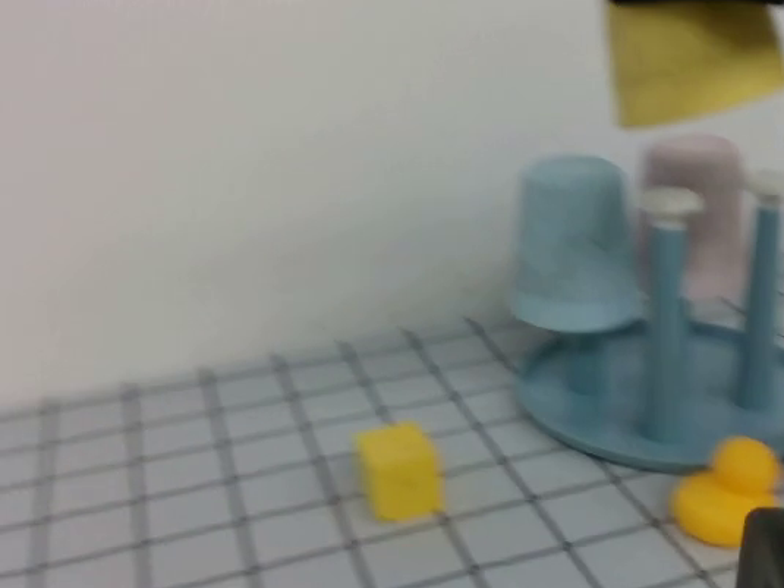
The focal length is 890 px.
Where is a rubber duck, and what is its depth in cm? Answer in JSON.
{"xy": [711, 503], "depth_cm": 42.7}
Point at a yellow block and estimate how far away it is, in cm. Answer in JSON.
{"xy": [396, 453], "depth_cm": 44.8}
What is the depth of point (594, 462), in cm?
50.2
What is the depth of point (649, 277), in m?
0.480
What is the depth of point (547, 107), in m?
0.638
